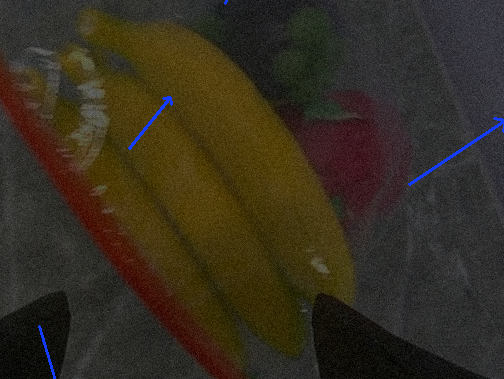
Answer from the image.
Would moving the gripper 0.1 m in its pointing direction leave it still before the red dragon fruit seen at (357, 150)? Yes.
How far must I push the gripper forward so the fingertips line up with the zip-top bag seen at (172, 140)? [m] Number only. 0.099
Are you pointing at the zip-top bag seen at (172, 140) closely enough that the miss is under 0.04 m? Yes.
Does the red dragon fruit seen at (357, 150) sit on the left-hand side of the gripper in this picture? No.
